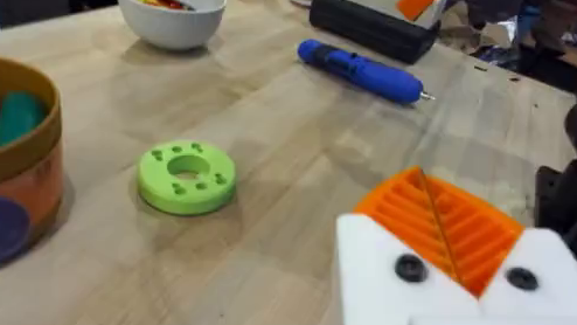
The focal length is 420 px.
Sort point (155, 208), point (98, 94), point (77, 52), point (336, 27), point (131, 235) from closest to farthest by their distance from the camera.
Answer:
1. point (131, 235)
2. point (155, 208)
3. point (98, 94)
4. point (77, 52)
5. point (336, 27)

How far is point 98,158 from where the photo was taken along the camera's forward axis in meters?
0.418

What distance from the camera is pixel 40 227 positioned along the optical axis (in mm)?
322

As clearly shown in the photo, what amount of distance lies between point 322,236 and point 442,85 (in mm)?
469

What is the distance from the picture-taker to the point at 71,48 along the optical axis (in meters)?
0.584

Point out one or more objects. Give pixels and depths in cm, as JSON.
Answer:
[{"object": "bucket", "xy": [0, 172], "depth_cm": 26.5}]

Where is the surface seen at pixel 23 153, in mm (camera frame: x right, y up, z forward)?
(-163, 5, 274)

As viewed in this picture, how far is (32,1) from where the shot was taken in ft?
9.697

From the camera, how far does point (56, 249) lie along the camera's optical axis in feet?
1.078

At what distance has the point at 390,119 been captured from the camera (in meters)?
0.593

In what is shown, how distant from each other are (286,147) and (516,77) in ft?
2.052

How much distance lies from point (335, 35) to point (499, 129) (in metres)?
0.362

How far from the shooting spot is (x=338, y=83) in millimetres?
657

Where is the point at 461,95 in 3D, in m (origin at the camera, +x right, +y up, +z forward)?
(0.300, 0.116, 0.717)

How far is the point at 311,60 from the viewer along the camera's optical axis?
0.677 m

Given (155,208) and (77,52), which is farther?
(77,52)

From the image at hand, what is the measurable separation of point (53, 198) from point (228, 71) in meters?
0.342
